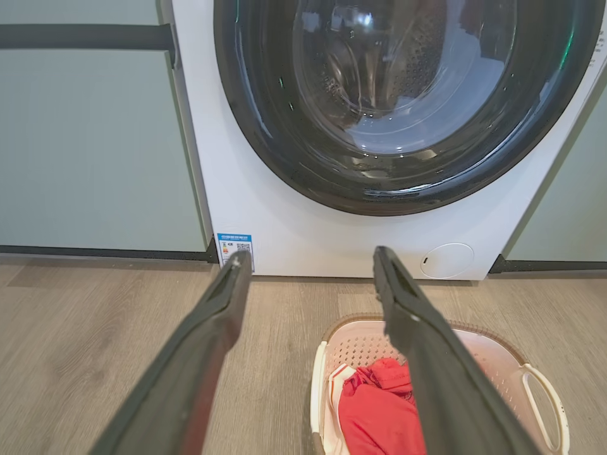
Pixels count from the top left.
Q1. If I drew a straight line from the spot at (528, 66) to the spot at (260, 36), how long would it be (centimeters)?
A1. 35.9

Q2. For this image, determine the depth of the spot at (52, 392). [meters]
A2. 0.532

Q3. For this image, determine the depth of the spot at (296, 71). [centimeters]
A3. 43.1

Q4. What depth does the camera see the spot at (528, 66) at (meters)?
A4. 0.387

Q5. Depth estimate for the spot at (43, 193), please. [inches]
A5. 22.9

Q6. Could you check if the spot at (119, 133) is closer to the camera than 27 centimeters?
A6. No

